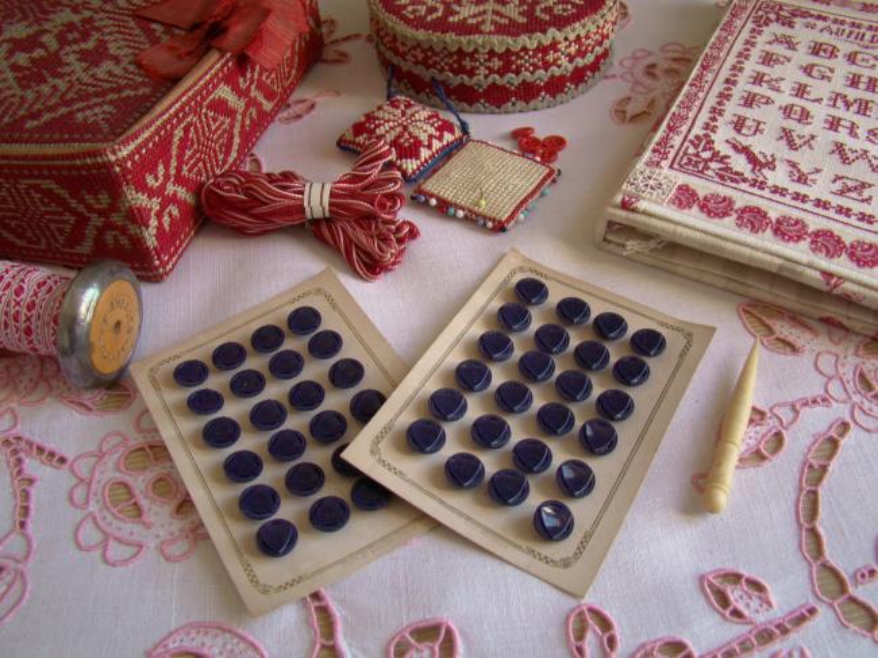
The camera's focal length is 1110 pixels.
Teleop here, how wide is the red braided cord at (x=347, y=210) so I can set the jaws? Looks like 5 cm.
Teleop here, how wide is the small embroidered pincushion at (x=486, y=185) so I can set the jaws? Looks like 4 cm.
